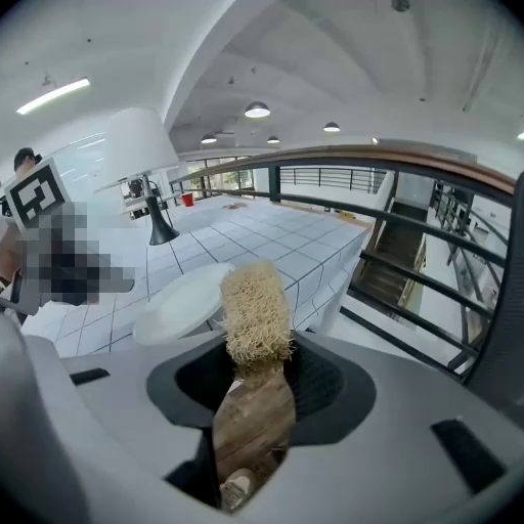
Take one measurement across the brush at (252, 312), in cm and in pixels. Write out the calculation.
Actual span ~ 4.2 cm
Opposite edges: (225, 316), (289, 309)
Span in pixels = sqrt((289 - 225)**2 + (316 - 309)**2) = 64 px
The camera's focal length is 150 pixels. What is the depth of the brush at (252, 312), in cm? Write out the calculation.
Depth = focal length * actual span / span in pixels = 150 * 4.2 / 64 = 9.8 cm
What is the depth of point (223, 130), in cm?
450.8
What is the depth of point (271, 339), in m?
0.088
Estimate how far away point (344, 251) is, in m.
0.311
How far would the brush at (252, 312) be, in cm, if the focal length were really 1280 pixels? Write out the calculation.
Depth = focal length * actual span / span in pixels = 1280 * 4.2 / 64 = 84.0 cm
